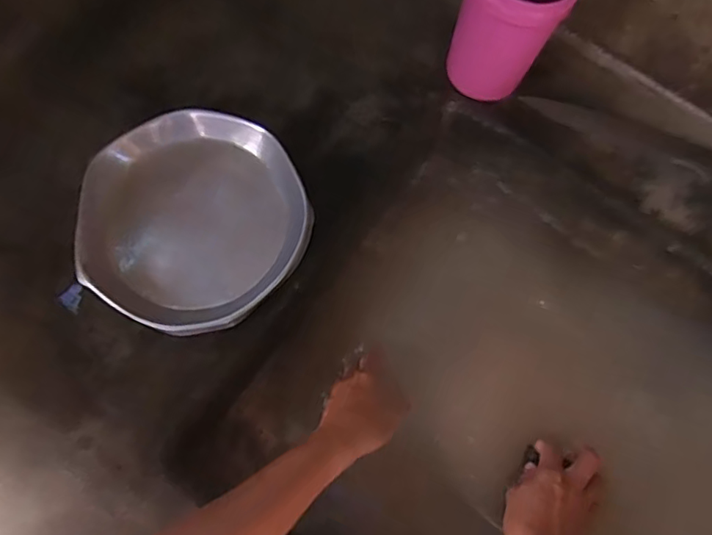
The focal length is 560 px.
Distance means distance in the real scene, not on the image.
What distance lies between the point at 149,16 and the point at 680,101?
0.55m

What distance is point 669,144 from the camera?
0.56m

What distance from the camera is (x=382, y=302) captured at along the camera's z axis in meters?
0.59

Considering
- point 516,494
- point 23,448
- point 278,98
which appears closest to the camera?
point 23,448

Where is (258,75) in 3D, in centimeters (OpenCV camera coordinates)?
(-10.0, -19.5, 57.2)

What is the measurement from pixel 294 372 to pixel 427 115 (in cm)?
29.2

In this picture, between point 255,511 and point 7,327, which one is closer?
point 255,511

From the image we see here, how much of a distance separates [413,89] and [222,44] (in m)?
0.20

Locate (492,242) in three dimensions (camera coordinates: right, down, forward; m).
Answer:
(0.146, -0.027, 0.604)

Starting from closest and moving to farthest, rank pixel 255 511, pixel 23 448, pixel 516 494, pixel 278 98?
pixel 255 511 → pixel 23 448 → pixel 516 494 → pixel 278 98

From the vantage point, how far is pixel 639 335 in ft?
1.96

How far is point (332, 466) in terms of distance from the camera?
43.3cm

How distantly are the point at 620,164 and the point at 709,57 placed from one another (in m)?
0.12

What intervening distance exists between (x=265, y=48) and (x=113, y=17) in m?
0.16

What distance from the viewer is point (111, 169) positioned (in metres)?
0.50

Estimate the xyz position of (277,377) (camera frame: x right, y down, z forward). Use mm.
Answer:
(-79, 111, 570)

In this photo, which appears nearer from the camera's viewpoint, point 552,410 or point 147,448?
point 147,448

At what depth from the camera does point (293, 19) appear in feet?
1.91

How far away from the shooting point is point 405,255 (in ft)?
1.96

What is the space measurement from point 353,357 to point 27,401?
0.29 metres

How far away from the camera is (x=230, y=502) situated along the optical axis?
1.263 feet

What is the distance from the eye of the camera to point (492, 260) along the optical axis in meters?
0.60

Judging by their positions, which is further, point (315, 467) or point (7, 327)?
point (7, 327)
